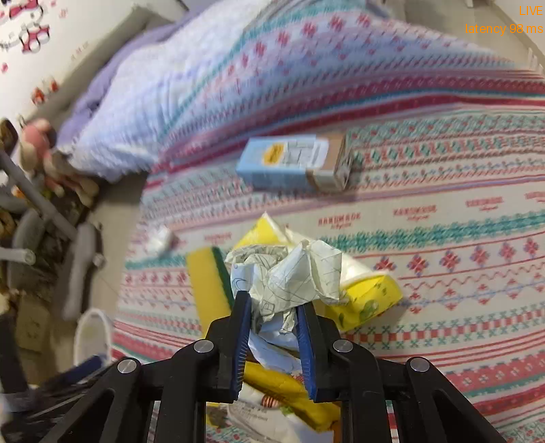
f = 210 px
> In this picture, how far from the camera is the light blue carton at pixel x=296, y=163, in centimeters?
Maybe 19.7 centimeters.
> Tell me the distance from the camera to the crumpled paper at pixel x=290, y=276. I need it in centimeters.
The camera is 10.2 centimeters from the crumpled paper at pixel x=290, y=276.
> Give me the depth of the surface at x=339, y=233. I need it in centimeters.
Depth: 19.8 centimeters.
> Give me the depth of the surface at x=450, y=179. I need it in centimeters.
Roughly 16.4 centimeters.
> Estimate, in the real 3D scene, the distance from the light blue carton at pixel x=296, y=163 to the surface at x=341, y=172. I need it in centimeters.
My estimate is 4.1 centimeters.
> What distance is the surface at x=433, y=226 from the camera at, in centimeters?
It's roughly 15.9 centimeters from the lens.
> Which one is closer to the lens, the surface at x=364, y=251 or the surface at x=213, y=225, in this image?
Going with the surface at x=364, y=251.
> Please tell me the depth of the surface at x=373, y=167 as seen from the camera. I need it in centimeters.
It's about 20.4 centimeters away.
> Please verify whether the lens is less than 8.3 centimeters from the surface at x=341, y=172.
no
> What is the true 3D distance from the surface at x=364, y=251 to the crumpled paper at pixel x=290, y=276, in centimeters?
They're about 10.5 centimeters apart.
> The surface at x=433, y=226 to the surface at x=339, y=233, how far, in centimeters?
I'd say 8.5 centimeters.
